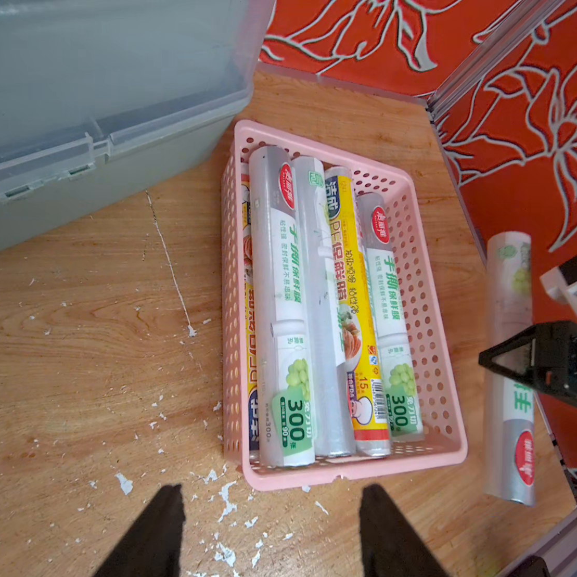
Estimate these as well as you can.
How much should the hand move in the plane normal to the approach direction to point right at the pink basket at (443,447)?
The gripper should go 191 mm to the right and 213 mm down.
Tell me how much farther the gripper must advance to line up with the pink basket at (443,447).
Estimated 208 mm.
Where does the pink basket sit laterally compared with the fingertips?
My estimate is 191 mm to the right.
